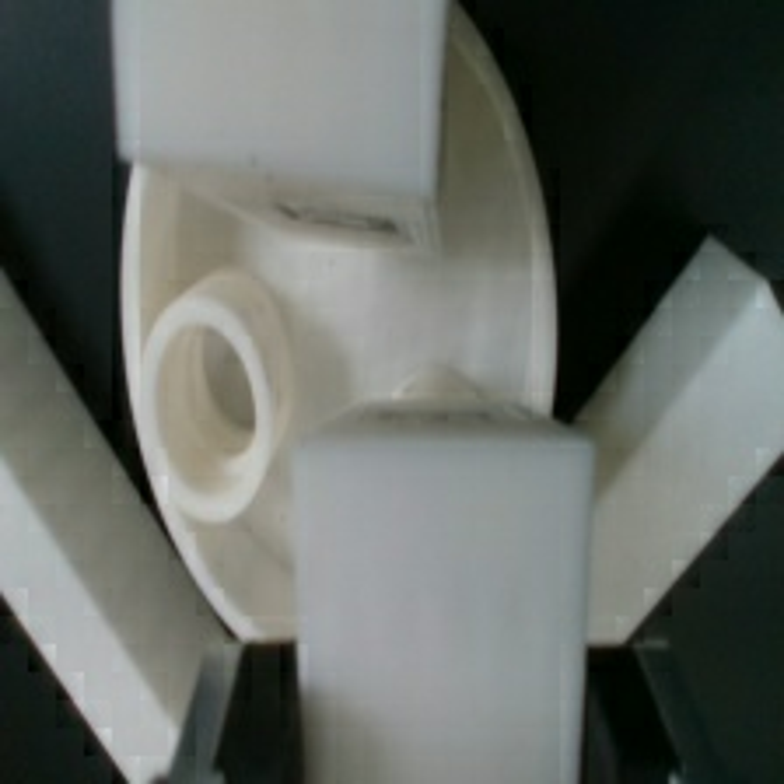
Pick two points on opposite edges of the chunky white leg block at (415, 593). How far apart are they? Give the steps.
Real span ~ 3.6 cm
Endpoints: (299, 593), (582, 593)
Span in pixels = 582 - 299 = 283 px
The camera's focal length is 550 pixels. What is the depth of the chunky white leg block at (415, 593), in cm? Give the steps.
Distance from the camera = focal length * real span / span in pixels = 550 * 3.6 / 283 = 7.0 cm
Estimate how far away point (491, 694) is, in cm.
7.2
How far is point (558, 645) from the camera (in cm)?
7.1
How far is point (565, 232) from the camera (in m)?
0.143
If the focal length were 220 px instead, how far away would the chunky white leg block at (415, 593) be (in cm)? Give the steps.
Distance from the camera = focal length * real span / span in pixels = 220 * 3.6 / 283 = 2.8 cm
